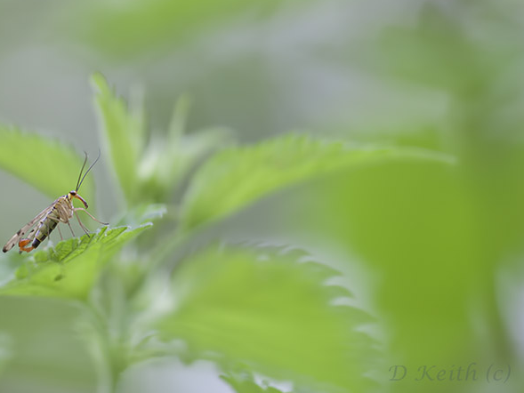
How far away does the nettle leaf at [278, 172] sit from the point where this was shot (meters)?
0.148
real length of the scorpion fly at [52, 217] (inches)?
0.9
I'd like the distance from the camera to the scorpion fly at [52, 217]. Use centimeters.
16.3
